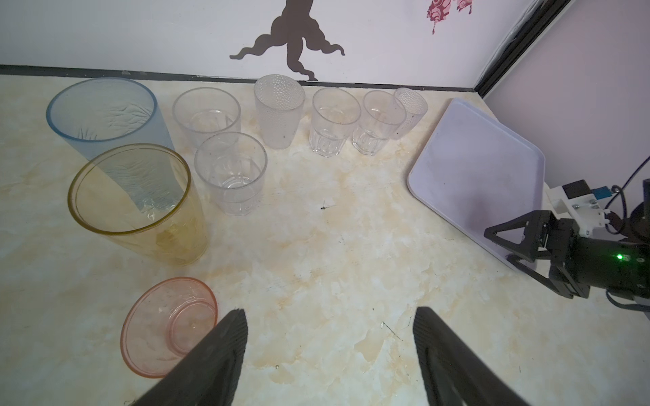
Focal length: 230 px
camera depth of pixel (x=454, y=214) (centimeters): 43.5
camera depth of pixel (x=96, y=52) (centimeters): 40.7
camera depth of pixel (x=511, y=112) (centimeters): 67.4
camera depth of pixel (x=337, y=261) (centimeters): 34.1
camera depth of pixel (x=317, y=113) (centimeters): 35.5
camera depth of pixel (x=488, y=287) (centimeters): 37.6
